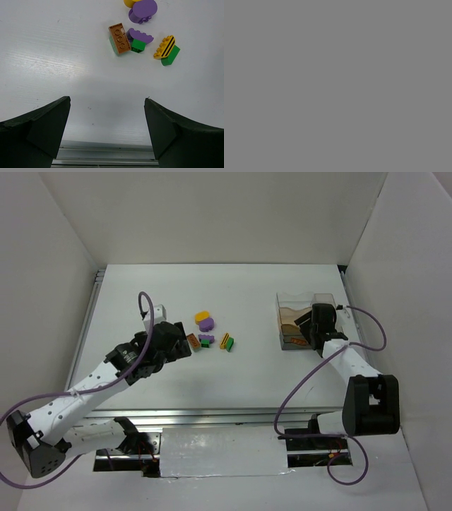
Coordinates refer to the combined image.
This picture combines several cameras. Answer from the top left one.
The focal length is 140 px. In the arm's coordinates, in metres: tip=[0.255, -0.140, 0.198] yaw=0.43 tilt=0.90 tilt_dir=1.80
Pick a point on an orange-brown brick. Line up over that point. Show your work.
Orange-brown brick: pixel (119, 37)
Where the gripper would land: (91, 91)
Error right in the image ≈ 0.061 m
Error up in the image ≈ 0.124 m
Image right, in the arm's axes = (cos(yaw), sin(yaw)) = (cos(0.43), sin(0.43)) = (0.909, 0.417)
Image up, in the arm's axes = (-sin(yaw), cos(yaw)) = (-0.417, 0.909)
Move = error right × image right + error up × image up = 0.061 × (0.909, 0.417) + 0.124 × (-0.417, 0.909) = (0.004, 0.138) m
New position = tip + move = (0.255, -0.140) + (0.004, 0.138) = (0.259, -0.002) m
Distance to move = √(0.004² + 0.138²) = 0.138 m
Lined up before the move (within 0.02 m)? 0.138 ≥ 0.02, so no
